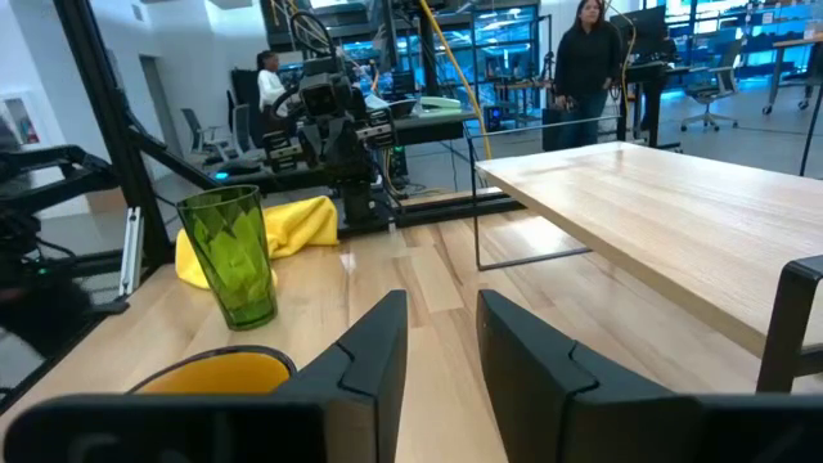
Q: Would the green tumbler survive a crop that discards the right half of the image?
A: yes
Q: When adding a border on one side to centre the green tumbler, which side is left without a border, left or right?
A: right
